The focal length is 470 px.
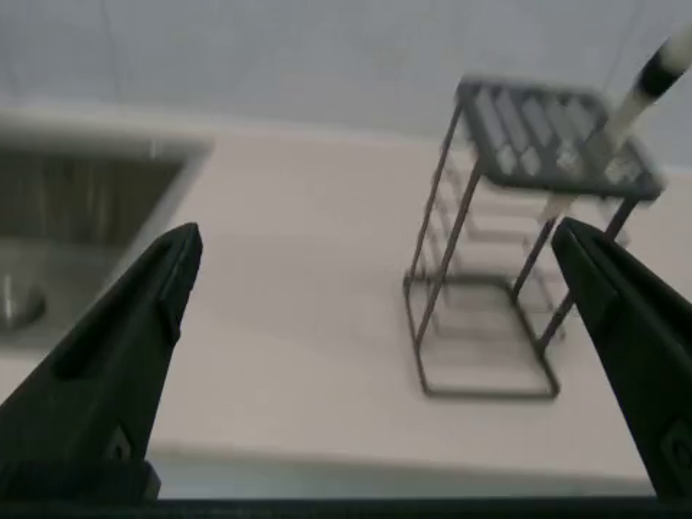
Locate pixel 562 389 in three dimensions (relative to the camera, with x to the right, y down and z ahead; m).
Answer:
(0.167, 0.101, 0.357)

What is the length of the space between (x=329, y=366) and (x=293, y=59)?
1.676ft

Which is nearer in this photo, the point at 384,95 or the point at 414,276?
the point at 414,276

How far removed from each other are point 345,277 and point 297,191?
120 millimetres

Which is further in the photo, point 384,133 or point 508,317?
point 384,133

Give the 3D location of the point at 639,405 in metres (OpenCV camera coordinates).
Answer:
(0.060, 0.030, 0.095)

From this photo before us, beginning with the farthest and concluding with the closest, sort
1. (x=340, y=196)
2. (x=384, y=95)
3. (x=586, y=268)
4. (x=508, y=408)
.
1. (x=384, y=95)
2. (x=340, y=196)
3. (x=508, y=408)
4. (x=586, y=268)

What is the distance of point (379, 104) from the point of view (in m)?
0.619

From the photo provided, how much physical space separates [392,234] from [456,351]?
0.442 feet

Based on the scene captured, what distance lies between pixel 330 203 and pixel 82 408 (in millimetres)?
403

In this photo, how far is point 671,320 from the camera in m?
0.095

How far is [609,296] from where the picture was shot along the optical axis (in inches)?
4.12

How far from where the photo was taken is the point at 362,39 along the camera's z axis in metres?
0.683

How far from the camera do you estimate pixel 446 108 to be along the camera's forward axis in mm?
636

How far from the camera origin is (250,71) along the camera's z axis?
684 millimetres

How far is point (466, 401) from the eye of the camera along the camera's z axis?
1.128ft

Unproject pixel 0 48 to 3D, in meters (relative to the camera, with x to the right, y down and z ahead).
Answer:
(-0.469, -0.287, 0.641)

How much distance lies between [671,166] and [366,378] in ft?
1.857

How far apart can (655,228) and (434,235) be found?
0.888 feet

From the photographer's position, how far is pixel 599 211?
0.555 metres

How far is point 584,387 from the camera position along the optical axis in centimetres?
36.2

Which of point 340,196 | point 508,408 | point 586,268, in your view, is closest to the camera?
point 586,268
